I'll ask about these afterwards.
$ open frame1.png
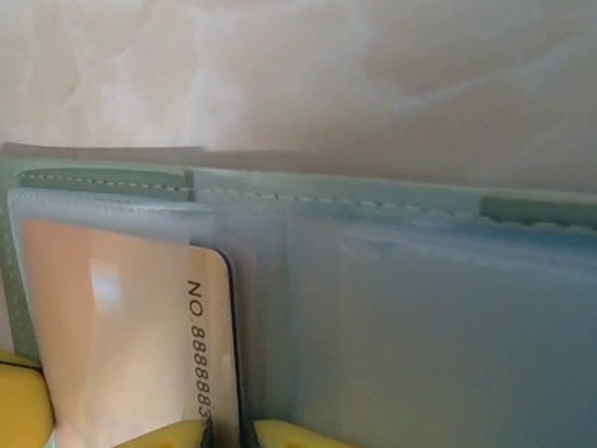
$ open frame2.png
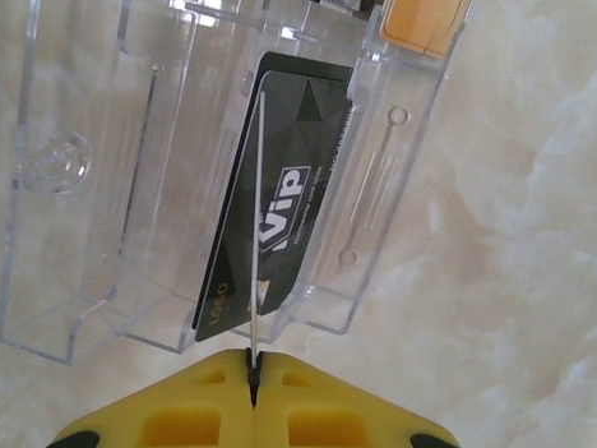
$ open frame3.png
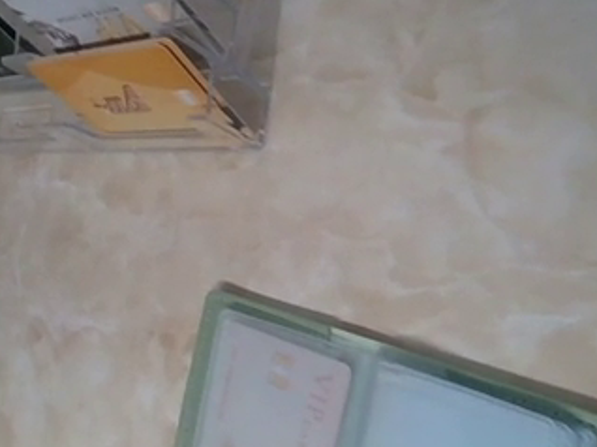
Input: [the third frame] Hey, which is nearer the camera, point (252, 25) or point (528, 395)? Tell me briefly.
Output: Point (528, 395) is closer.
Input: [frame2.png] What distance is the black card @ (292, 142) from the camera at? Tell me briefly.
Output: It's about 14.7 cm away.
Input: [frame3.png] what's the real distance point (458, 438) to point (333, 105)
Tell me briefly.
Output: It comes to 11.9 cm.
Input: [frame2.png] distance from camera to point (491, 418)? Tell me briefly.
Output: It's roughly 22.8 cm from the lens.
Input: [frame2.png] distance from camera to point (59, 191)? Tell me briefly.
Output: Its depth is about 22.8 cm.
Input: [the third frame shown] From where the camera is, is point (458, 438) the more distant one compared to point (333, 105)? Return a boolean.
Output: False
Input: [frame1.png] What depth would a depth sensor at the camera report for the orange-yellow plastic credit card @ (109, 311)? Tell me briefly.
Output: About 10.6 cm.
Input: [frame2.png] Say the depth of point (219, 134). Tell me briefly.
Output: Point (219, 134) sits about 20.7 cm away.
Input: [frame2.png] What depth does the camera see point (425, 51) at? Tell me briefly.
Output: I'd estimate 16.3 cm.
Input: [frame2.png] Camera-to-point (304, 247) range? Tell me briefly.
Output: Depth: 18.2 cm.
